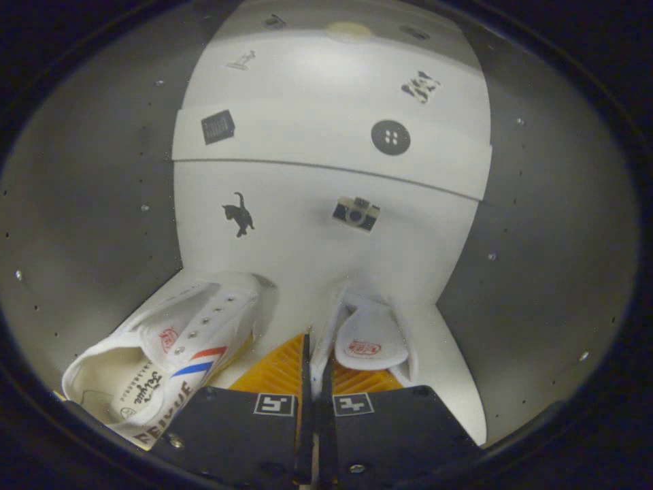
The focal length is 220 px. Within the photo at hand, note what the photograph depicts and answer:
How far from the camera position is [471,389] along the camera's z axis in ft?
0.42

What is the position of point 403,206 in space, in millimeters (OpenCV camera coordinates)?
(79, -45, 216)

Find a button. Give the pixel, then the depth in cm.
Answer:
(391,138), 18.7 cm

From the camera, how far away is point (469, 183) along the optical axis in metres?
0.20

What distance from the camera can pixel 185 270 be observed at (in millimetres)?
255

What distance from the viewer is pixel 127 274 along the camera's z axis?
5.98 inches

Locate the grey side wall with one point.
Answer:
[549, 225]

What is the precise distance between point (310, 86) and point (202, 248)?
244 mm

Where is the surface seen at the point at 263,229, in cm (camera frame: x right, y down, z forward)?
(-6.7, -1.9, 23.2)

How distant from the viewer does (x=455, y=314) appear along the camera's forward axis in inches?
8.51

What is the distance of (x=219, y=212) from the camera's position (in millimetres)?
224

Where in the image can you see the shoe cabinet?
[93,204]

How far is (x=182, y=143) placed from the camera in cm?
18.6

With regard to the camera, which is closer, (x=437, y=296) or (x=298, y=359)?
(x=298, y=359)

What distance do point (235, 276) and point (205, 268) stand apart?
1.97 inches

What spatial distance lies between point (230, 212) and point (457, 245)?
260 millimetres

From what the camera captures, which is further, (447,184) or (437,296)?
(437,296)

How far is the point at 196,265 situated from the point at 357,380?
254mm

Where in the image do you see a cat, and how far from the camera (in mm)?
(239,214), 224 mm

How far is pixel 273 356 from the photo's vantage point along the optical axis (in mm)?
107

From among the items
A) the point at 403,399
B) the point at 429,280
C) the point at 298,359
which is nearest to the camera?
the point at 403,399
